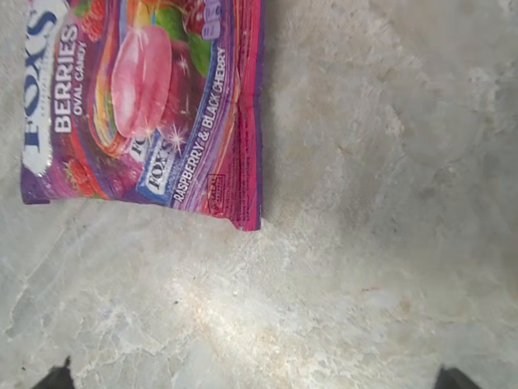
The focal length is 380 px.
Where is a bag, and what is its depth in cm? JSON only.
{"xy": [144, 35], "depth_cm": 18.5}
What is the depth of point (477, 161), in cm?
17.2
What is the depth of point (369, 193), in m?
0.185
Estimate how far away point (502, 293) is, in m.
0.166
